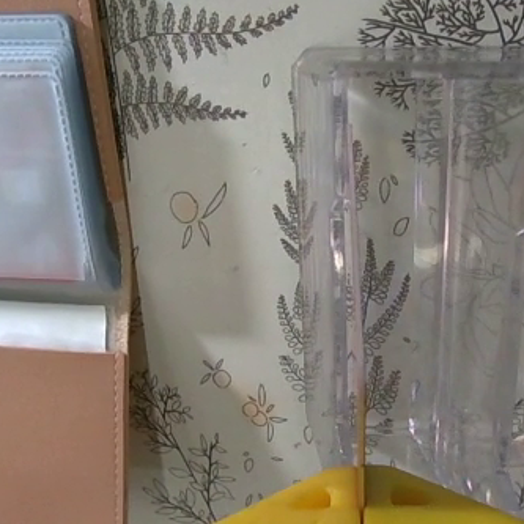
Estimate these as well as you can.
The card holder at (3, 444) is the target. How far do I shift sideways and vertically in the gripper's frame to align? The in-plane displacement from the gripper axis to the card holder at (3, 444) amounts to 10.2 centimeters to the left and 5.1 centimeters down.
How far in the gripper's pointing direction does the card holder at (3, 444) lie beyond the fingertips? Along the gripper's pointing direction, the card holder at (3, 444) lies ahead of the fingertips by 6.9 centimeters.
